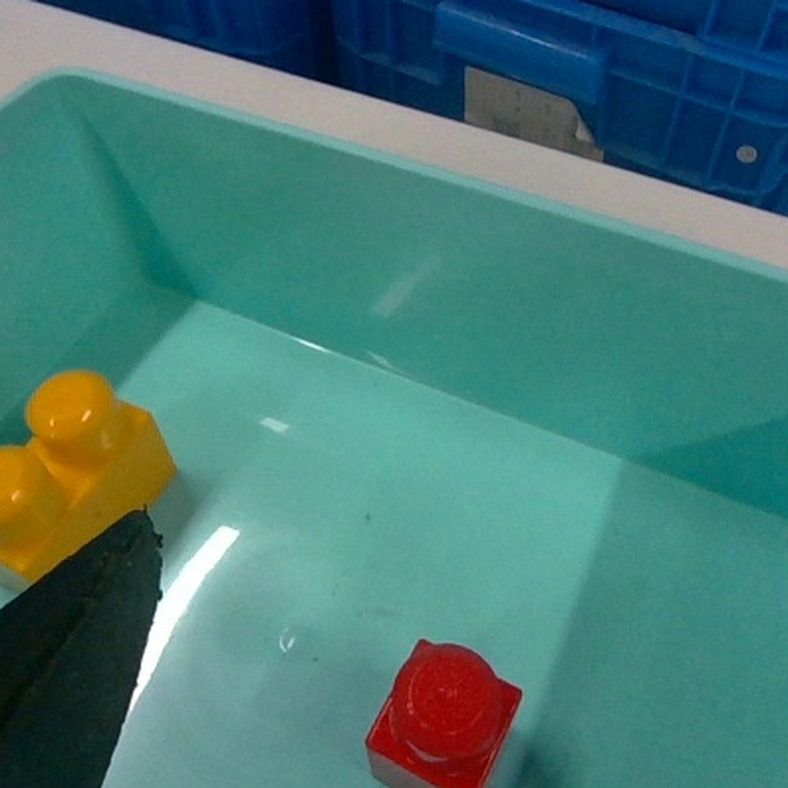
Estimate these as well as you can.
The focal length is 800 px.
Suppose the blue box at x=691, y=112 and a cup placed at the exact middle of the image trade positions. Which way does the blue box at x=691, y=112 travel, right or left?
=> Left.
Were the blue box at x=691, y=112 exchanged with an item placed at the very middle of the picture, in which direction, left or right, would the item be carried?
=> Right.
